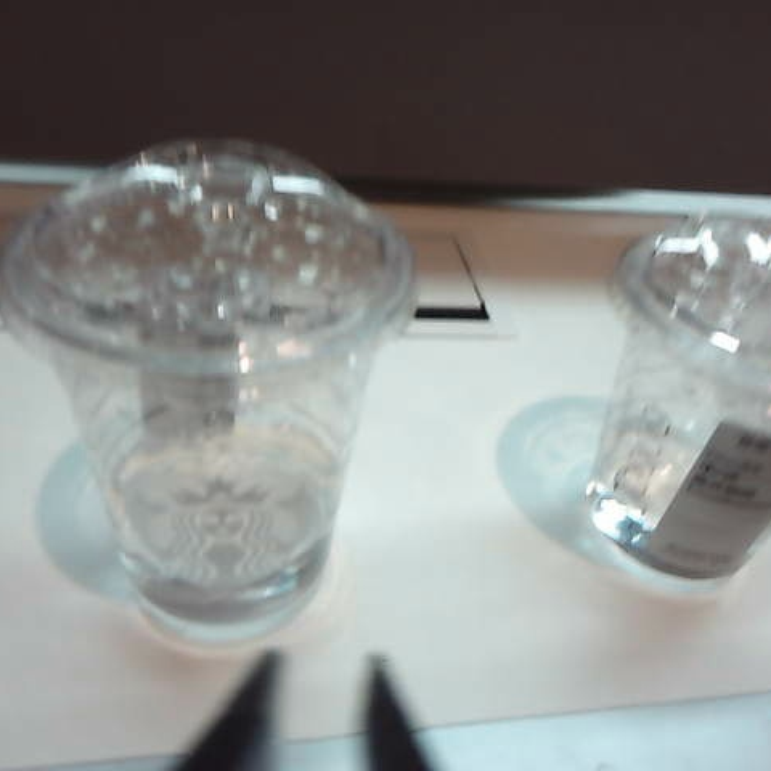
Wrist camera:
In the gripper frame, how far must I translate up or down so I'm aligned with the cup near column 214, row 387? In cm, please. The cup near column 214, row 387 is 0.5 centimetres up.
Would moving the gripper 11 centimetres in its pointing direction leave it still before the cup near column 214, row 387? Nope.
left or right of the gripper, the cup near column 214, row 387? Left for the cup near column 214, row 387.
